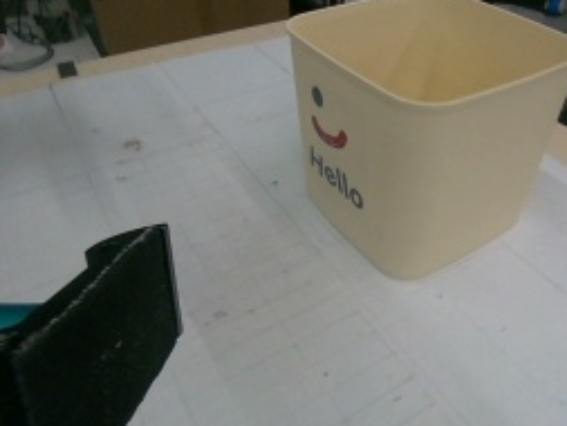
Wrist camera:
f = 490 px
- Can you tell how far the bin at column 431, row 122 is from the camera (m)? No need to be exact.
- 0.25 m.
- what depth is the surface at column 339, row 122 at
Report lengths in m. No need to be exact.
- 0.31 m.
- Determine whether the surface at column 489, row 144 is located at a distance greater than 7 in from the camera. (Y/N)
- Y.
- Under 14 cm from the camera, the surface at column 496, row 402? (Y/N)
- N.
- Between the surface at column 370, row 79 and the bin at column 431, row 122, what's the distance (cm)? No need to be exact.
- 17 cm.
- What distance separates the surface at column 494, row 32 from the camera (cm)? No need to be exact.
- 35 cm.
